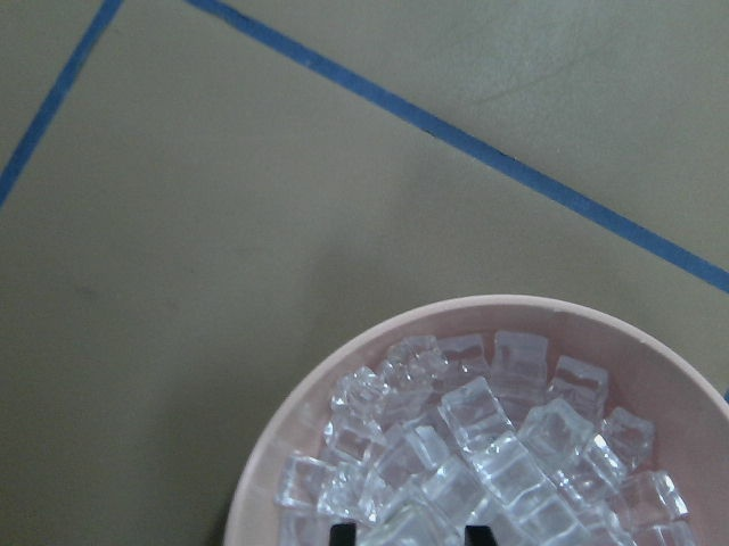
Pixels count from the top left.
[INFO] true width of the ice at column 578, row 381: 2.5 cm
